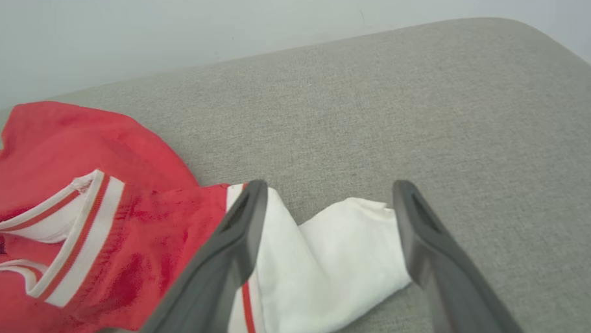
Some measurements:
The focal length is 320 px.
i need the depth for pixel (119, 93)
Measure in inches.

approx. 16.4 inches

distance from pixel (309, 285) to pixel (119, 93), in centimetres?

approx. 37.4 centimetres

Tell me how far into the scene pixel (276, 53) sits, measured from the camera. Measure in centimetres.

approx. 42.6 centimetres

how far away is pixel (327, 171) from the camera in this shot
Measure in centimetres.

approx. 24.2 centimetres

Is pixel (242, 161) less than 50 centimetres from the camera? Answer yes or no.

yes

